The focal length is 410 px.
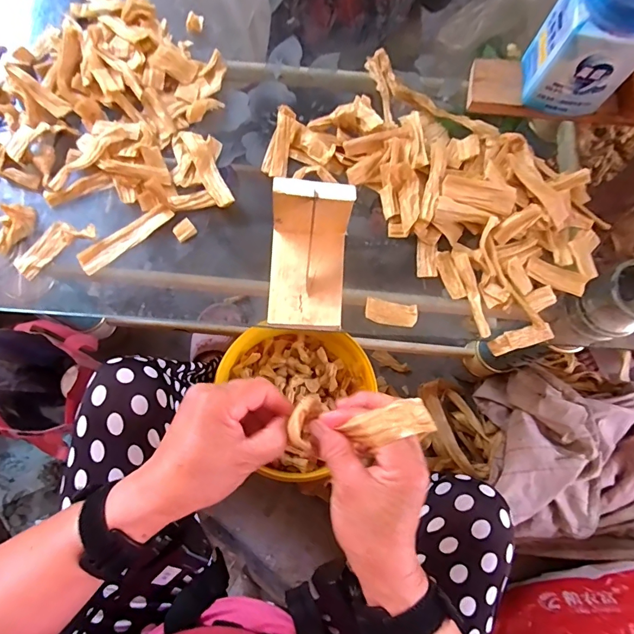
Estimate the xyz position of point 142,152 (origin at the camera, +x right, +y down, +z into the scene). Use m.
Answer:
(-0.195, -0.178, 0.463)

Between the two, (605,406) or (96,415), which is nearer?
(96,415)

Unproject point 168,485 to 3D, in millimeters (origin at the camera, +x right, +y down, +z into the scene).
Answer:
(-97, 111, 252)

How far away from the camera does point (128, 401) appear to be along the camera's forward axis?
38.7 centimetres

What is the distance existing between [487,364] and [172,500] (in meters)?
0.661

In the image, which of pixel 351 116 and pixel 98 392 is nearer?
pixel 98 392

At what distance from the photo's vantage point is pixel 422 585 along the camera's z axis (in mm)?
266

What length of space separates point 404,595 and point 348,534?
0.051 meters

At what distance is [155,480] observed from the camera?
0.256m

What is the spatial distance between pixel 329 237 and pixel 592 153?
35.38 inches

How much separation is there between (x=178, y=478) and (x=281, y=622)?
239 mm

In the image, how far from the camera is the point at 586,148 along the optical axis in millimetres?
1062

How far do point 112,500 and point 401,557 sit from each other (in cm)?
19.5

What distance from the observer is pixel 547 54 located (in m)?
0.485

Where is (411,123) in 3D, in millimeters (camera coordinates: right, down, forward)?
(105, -216, 513)

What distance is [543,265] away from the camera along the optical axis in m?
0.486

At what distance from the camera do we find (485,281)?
468 millimetres

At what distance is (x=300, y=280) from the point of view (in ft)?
1.449

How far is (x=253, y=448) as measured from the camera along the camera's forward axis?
26.9cm

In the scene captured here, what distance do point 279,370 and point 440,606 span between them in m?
0.463

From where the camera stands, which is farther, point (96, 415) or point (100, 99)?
point (100, 99)

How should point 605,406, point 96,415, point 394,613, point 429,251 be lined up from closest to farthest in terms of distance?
point 394,613 → point 96,415 → point 429,251 → point 605,406

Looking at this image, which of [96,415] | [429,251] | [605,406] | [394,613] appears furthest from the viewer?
[605,406]
